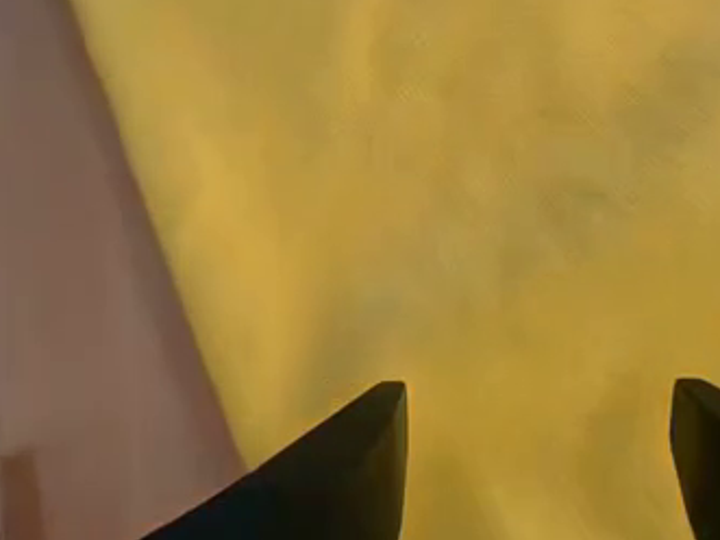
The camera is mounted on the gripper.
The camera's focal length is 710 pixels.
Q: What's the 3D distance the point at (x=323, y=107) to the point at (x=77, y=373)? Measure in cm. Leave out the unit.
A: 10.0
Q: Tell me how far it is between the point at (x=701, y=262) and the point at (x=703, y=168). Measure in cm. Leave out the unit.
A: 2.1
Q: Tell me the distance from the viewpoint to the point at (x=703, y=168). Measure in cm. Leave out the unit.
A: 14.7
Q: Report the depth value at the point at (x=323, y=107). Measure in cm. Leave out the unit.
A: 19.5
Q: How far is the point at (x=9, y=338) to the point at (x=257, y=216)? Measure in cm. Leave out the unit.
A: 8.6
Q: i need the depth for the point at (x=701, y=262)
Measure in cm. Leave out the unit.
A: 14.2
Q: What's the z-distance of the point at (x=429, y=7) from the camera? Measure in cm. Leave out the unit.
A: 18.8
